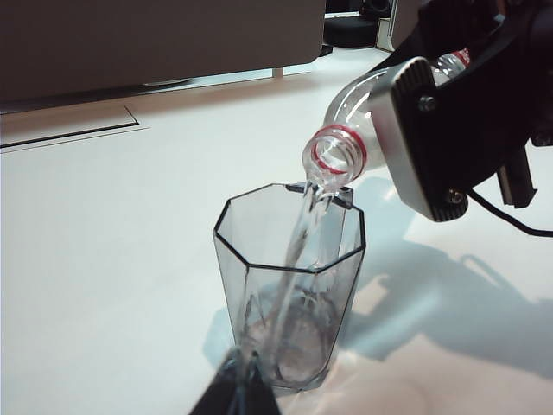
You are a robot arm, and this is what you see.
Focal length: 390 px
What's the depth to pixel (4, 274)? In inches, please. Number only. 13
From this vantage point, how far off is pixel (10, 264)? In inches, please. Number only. 13
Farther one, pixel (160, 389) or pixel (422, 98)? pixel (160, 389)
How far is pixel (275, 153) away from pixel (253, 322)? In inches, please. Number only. 14
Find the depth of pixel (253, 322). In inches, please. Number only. 8
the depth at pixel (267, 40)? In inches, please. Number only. 31
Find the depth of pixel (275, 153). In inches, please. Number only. 21
